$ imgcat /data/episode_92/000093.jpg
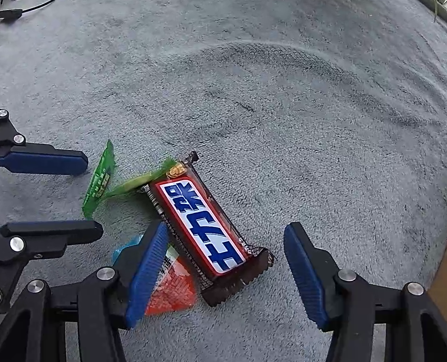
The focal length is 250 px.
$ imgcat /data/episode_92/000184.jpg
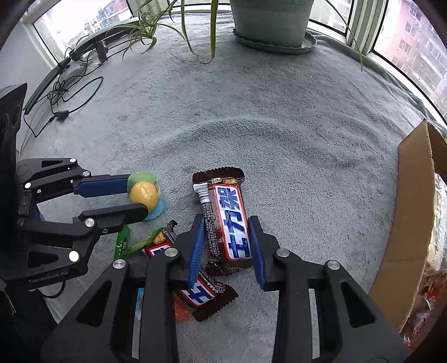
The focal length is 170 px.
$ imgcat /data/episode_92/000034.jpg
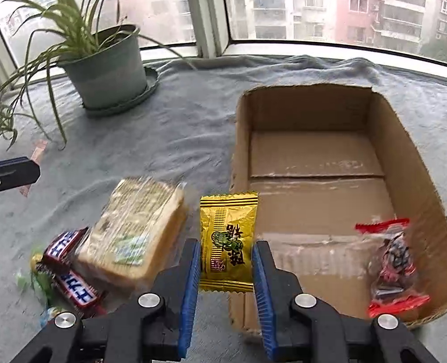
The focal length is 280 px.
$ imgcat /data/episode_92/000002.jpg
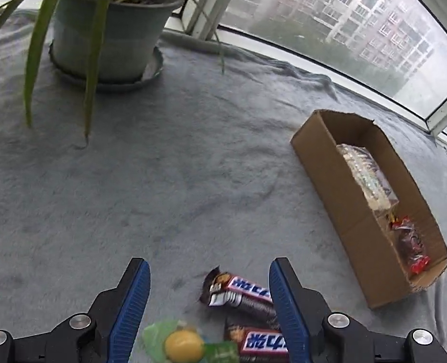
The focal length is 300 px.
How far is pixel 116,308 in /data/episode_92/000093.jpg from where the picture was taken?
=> 6.6 cm
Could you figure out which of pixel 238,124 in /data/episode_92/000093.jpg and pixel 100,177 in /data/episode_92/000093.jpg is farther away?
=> Pixel 238,124 in /data/episode_92/000093.jpg
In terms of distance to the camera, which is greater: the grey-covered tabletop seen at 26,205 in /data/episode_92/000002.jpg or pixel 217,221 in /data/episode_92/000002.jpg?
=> Pixel 217,221 in /data/episode_92/000002.jpg
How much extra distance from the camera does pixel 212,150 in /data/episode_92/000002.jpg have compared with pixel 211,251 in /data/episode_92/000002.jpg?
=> 7.4 cm
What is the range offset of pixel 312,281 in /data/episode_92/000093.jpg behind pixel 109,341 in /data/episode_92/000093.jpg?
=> 2.6 cm
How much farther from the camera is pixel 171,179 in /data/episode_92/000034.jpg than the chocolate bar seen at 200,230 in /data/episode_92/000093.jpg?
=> 19.7 cm
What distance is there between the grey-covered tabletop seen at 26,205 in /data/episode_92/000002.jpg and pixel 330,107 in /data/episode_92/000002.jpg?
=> 53.4 cm
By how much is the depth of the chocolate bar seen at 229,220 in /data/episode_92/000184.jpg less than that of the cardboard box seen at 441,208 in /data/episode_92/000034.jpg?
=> 6.1 cm
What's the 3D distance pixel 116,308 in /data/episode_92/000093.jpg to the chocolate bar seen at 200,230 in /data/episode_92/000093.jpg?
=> 5.8 cm
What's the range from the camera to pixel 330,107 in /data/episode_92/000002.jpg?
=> 54.4 cm
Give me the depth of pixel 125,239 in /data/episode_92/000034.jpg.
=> 22.7 cm
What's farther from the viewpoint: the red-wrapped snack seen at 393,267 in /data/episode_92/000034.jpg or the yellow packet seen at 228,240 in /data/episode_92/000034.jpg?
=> The red-wrapped snack
